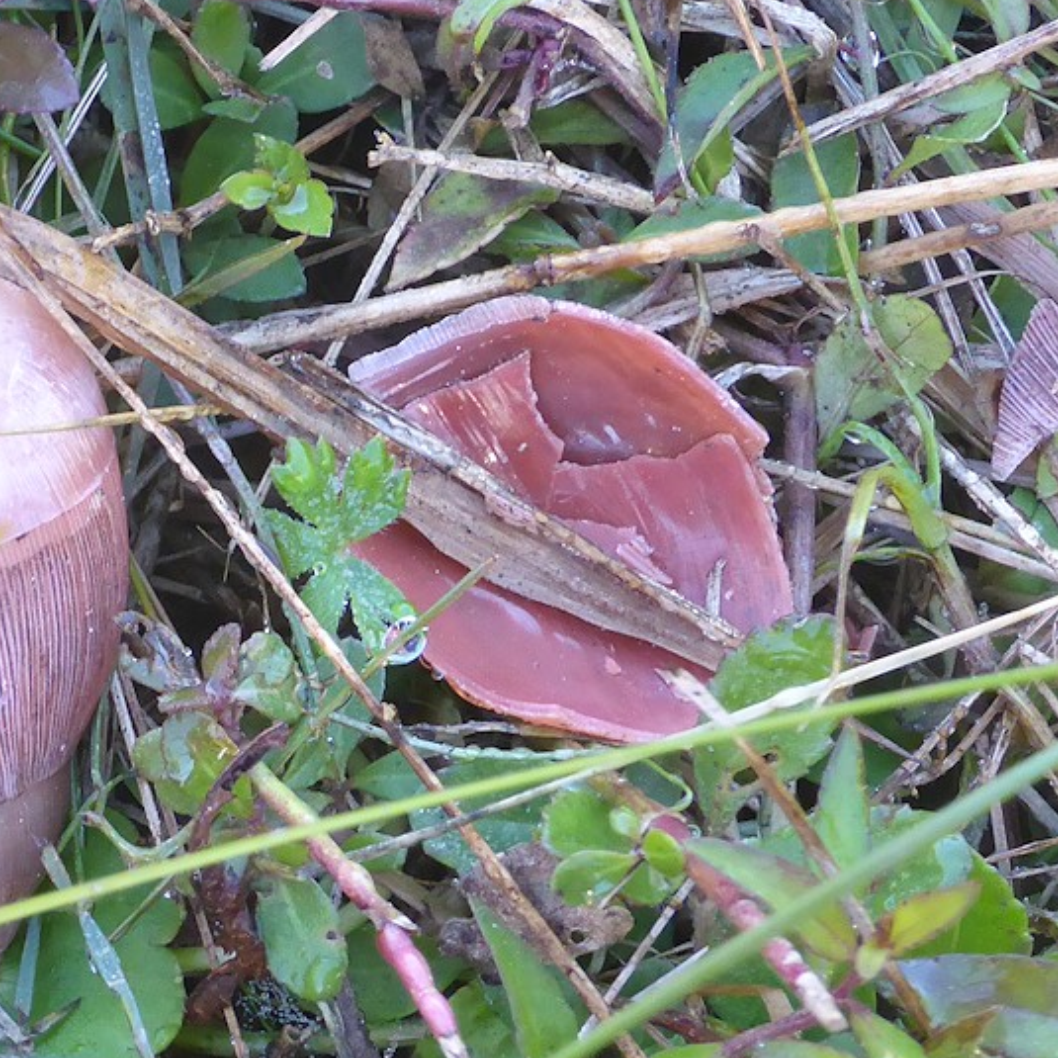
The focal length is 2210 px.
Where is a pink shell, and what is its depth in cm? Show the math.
Pixel: (596, 479)
Opposite edges: (513, 297), (659, 736)
Size in pixels = √((659 - 513)² + (736 - 297)²) = 463 px
Physical size ≈ 2.6 cm
Distance = focal length × physical size / size in pixels = 2210 × 2.6 / 463 = 12.4 cm
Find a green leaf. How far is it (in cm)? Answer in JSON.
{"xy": [54, 995], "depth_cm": 11.5}
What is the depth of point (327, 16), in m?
0.129
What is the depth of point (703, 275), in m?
0.127
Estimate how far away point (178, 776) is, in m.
0.109
